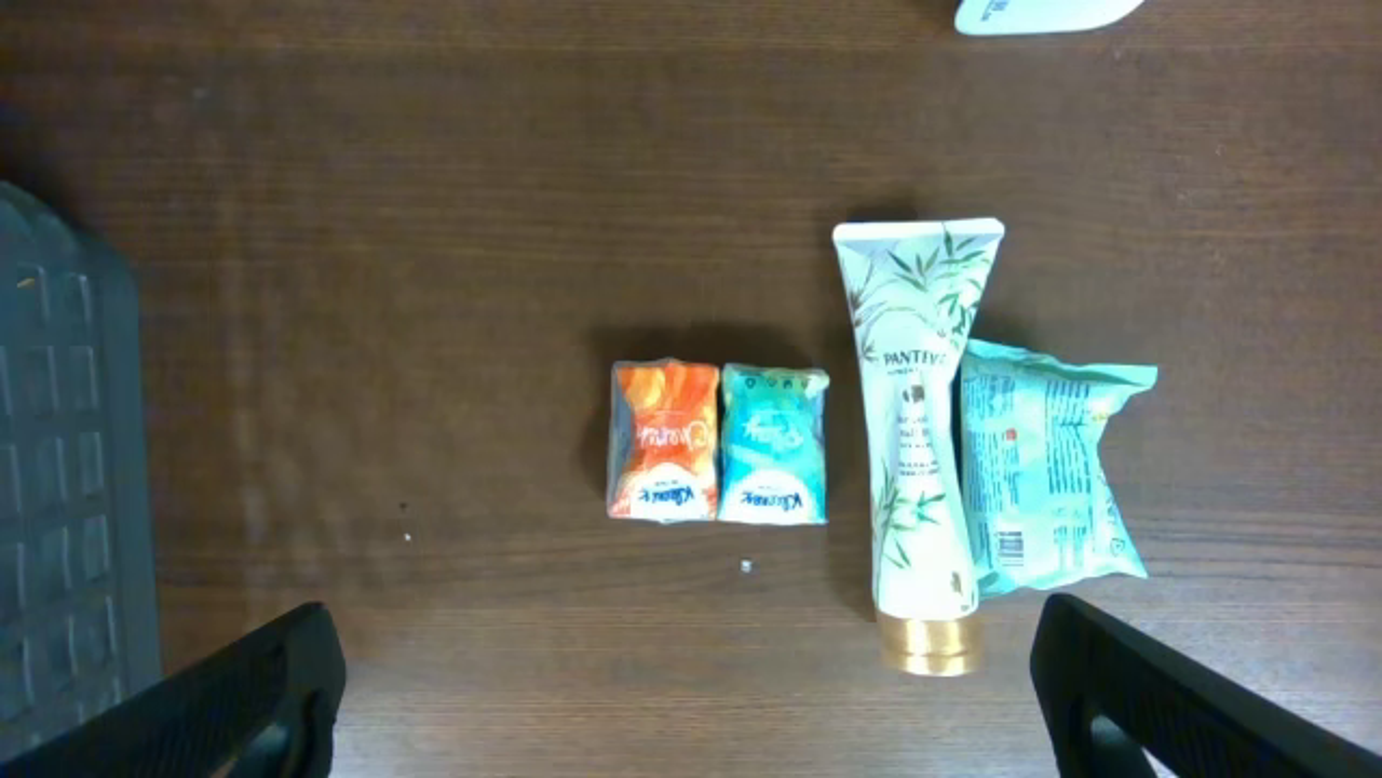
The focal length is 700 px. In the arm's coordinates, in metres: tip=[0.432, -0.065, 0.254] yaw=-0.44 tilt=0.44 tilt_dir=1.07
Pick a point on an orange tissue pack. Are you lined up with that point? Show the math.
Orange tissue pack: pixel (664, 431)
Spot straight below the gripper: (677, 454)
Offset right in the image ~ -0.006 m
Offset up in the image ~ 0.010 m
Image right, in the arm's axes = (cos(yaw), sin(yaw)) = (cos(-0.44), sin(-0.44)) = (0.905, -0.426)
Image up, in the arm's axes = (-sin(yaw), cos(yaw)) = (0.426, 0.905)
Move = offset right * image right + offset up * image up = -0.006 * (0.905, -0.426) + 0.010 * (0.426, 0.905) = (-0.001, 0.012) m
Target = tip + move = (0.432, -0.065) + (-0.001, 0.012) = (0.431, -0.053) m
Distance to move = sqrt((-0.001)**2 + 0.012**2) = 0.012 m
Lined up (within 0.02 m)? 0.012 < 0.02, so yes
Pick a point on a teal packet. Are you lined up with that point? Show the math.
Teal packet: pixel (774, 398)
Spot straight below the gripper: (677, 454)
Offset right in the image ~ 0.044 m
Offset up in the image ~ 0.026 m
Image right, in the arm's axes = (cos(yaw), sin(yaw)) = (cos(-0.44), sin(-0.44)) = (0.905, -0.426)
Image up, in the arm's axes = (-sin(yaw), cos(yaw)) = (0.426, 0.905)
Move = offset right * image right + offset up * image up = 0.044 * (0.905, -0.426) + 0.026 * (0.426, 0.905) = (0.051, 0.005) m
Target = tip + move = (0.432, -0.065) + (0.051, 0.005) = (0.483, -0.060) m
Distance to move = sqrt(0.051**2 + 0.005**2) = 0.051 m
Lined up (within 0.02 m)? 0.051 >= 0.02, so no
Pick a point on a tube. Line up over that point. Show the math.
Tube: pixel (914, 262)
Spot straight below the gripper: (677, 454)
Offset right in the image ~ 0.108 m
Offset up in the image ~ 0.090 m
Image right, in the arm's axes = (cos(yaw), sin(yaw)) = (cos(-0.44), sin(-0.44)) = (0.905, -0.426)
Image up, in the arm's axes = (-sin(yaw), cos(yaw)) = (0.426, 0.905)
Move = offset right * image right + offset up * image up = 0.108 * (0.905, -0.426) + 0.090 * (0.426, 0.905) = (0.136, 0.035) m
Target = tip + move = (0.432, -0.065) + (0.136, 0.035) = (0.568, -0.030) m
Distance to move = sqrt(0.136**2 + 0.035**2) = 0.140 m
Lined up already (within 0.02 m)? 0.140 >= 0.02, so no
